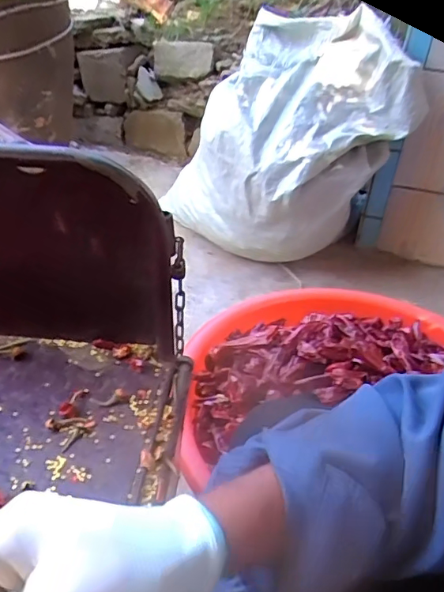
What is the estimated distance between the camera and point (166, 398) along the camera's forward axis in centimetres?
50.4

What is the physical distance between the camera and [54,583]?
0.700 ft

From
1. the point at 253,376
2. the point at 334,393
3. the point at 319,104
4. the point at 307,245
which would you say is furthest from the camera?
the point at 307,245

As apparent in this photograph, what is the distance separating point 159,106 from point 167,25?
0.96 metres

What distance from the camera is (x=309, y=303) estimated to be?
0.99 meters

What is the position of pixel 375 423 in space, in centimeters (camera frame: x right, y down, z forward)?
(10.6, 8.8, 35.2)

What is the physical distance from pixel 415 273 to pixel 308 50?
68.8cm

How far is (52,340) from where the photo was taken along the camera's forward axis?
1.830 ft

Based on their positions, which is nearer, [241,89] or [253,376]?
[253,376]

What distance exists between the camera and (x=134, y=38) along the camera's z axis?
1857mm

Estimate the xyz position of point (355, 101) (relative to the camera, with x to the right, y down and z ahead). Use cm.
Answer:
(30.6, -44.5, 116.9)

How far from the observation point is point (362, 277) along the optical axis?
4.877ft

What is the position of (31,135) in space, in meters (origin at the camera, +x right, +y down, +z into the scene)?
(-0.628, -0.528, 1.669)

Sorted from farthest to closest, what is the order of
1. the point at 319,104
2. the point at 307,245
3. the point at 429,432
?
the point at 307,245 > the point at 319,104 > the point at 429,432

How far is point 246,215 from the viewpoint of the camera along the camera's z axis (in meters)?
1.28

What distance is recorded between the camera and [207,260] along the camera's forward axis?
57.32 inches

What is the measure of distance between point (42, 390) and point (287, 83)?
906 mm

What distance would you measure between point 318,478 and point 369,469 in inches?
1.64

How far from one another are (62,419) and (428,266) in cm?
126.3

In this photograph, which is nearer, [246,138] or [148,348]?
[148,348]

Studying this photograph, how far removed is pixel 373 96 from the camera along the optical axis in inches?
45.23

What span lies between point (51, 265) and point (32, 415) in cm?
14.8

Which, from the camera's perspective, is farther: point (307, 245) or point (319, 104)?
point (307, 245)
